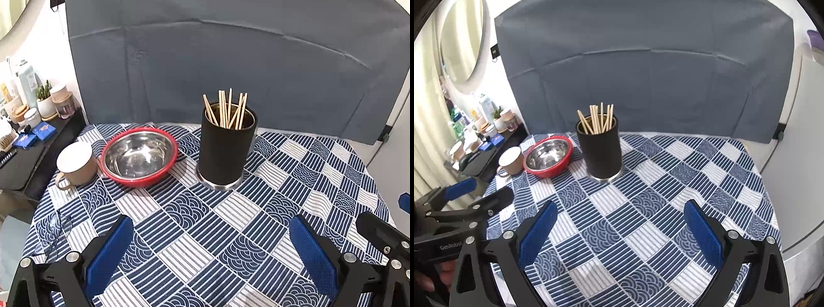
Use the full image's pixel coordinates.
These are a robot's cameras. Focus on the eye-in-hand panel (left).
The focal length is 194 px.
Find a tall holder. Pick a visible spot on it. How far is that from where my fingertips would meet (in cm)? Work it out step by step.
Where the fingertips would meet: at (209, 212), depth ~ 13.1 cm
Tall holder: at (226, 149), depth ~ 36.2 cm
Ahead = object depth - fingertip depth = 36.2 - 13.1 = 23.1 cm
Right of the fingertips ~ 3.2 cm
Down from the fingertips ~ -5.9 cm
Total distance = sqrt(ahead**2 + right**2 + down**2) = sqrt(23.1**2 + 3.2**2 + (-5.9)**2) = 24.1 cm
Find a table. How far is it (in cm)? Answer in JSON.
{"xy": [242, 271], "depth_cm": 30.8}
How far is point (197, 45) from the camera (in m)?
0.420
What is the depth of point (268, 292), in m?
0.279
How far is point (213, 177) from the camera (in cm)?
42.2
